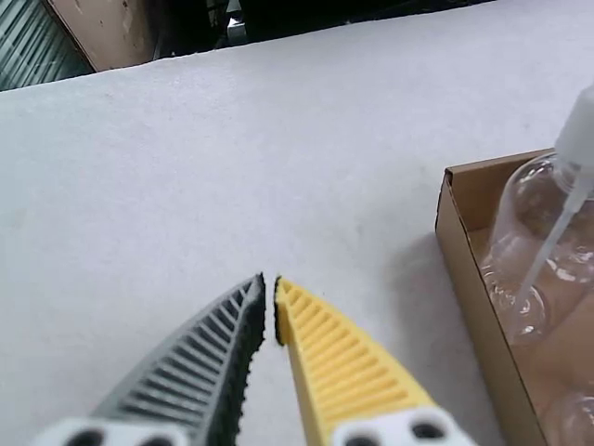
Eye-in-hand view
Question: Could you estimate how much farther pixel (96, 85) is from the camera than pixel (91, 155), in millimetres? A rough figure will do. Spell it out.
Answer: sixty-two millimetres

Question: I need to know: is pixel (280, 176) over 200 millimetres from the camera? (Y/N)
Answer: Y

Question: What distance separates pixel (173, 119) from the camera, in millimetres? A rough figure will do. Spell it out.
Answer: three hundred fifty millimetres

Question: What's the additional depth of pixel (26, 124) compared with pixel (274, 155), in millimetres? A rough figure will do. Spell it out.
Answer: seventy-three millimetres

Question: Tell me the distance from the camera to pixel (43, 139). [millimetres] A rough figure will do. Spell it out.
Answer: three hundred sixty millimetres

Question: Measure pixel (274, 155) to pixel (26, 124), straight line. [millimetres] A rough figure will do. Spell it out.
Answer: two hundred forty-two millimetres

